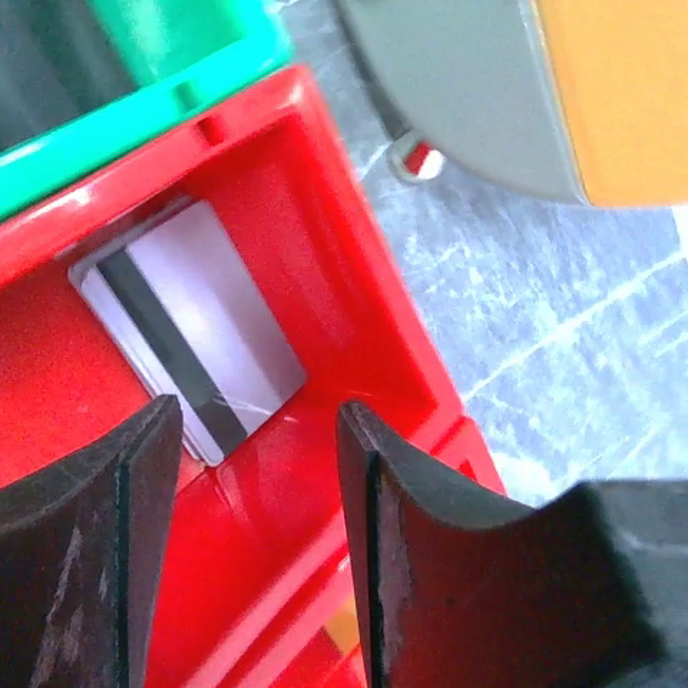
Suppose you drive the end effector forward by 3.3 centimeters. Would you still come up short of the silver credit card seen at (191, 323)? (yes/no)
Yes

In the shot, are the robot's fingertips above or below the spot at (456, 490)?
Above

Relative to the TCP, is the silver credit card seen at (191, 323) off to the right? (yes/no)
No

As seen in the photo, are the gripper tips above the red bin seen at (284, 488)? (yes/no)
Yes

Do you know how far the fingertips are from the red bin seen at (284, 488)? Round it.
6 centimeters

